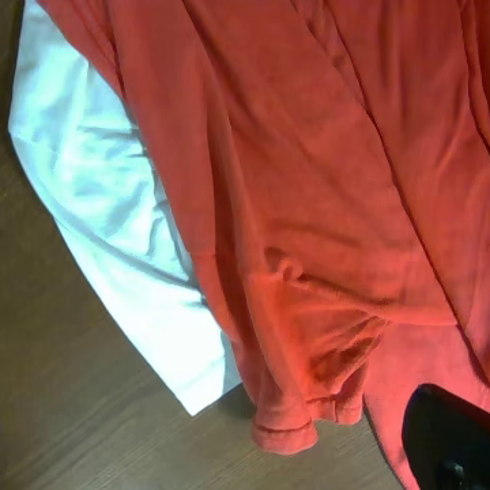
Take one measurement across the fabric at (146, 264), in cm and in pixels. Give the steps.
Physical span ≈ 25.1 cm
Opposite edges: (19, 43), (221, 394)
Apparent span = √((221 − 19)² + (394 − 43)²) = 405 px
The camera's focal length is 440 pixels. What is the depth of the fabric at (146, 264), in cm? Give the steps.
Depth = focal length × physical span / apparent span = 440 × 25.1 / 405 = 27.3 cm
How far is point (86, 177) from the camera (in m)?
0.264
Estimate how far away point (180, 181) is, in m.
0.253
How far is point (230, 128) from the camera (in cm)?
24.2
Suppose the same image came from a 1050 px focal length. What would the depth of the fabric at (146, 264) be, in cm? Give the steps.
Depth = focal length × physical span / apparent span = 1050 × 25.1 / 405 = 65.1 cm
